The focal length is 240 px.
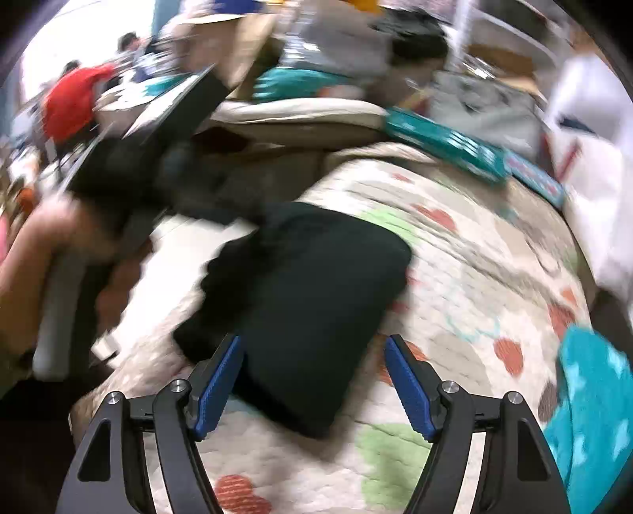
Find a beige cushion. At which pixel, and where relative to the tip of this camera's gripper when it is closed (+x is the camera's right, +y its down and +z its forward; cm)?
(300,115), offset (-3.6, -40.6, 37.1)

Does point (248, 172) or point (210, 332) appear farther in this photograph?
point (248, 172)

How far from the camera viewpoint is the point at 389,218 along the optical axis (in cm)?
35.9

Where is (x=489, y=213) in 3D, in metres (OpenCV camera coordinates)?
(0.390, -0.125, 0.431)

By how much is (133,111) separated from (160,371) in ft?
3.314

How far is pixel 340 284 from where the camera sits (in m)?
0.172

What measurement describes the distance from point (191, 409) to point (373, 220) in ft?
1.102

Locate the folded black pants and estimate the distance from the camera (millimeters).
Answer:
[312,301], 164 millimeters

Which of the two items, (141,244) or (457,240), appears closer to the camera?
(141,244)

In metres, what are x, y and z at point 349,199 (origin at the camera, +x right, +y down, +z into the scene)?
(0.056, -0.113, 0.382)

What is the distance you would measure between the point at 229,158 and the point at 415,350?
47.89 inches

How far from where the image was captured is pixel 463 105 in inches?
21.54

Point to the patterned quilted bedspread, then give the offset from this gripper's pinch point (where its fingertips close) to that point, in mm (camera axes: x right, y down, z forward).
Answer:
(474, 268), offset (244, -38, 189)

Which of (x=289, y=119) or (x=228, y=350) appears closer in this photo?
(x=228, y=350)

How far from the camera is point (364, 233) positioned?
0.683 ft

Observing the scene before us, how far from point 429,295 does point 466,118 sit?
67.2cm

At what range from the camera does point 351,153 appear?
51.2 centimetres

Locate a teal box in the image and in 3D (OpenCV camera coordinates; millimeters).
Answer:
(443, 137), at (306, -313, 460)

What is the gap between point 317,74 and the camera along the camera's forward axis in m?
0.508

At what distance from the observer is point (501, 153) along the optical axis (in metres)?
0.453

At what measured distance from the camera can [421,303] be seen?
0.264 metres
